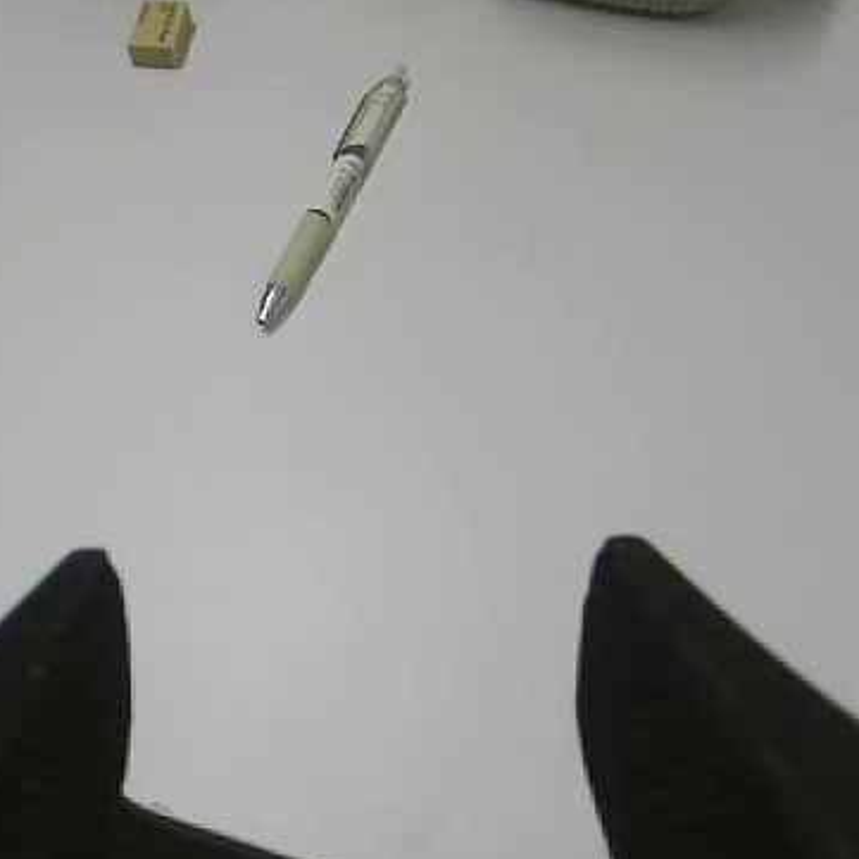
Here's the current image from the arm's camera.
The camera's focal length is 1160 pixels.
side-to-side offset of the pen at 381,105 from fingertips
Right 1.7 centimeters

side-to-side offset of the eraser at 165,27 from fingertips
Left 7.5 centimeters

